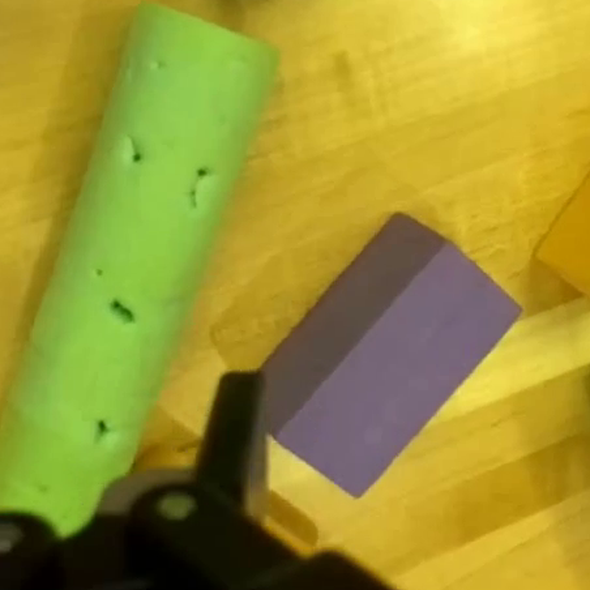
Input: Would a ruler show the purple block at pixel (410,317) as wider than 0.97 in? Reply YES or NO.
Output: YES
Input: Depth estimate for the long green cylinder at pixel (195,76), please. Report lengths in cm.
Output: 22.8
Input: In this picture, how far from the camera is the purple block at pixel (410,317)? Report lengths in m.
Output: 0.267
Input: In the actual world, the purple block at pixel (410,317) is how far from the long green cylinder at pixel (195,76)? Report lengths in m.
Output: 0.088
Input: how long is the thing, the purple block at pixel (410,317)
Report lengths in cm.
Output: 7.3
